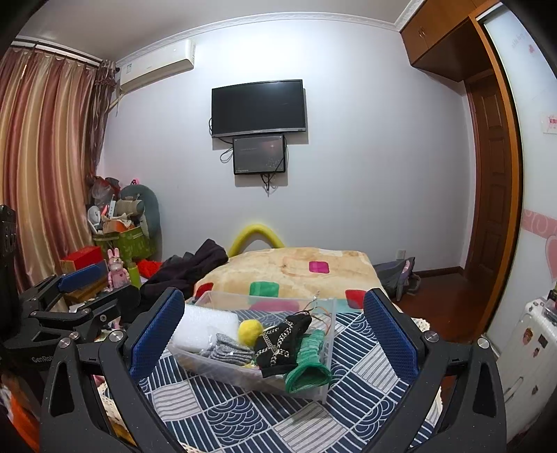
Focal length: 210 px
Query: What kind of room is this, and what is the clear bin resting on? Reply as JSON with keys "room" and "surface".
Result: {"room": "bedroom", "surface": "bed with a patterned blue and white cover"}
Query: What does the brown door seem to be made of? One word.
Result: Wood
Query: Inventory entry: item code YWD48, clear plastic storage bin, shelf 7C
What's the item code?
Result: It's YWD48.
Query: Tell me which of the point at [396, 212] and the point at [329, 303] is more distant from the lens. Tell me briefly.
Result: Probably the point at [396, 212].
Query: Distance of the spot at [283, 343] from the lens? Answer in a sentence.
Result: The camera is 24 centimeters from the spot at [283, 343].
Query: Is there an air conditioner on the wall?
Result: Yes, a white air conditioner is mounted high on the wall.
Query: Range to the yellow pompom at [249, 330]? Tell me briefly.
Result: Estimated at 32 centimeters.
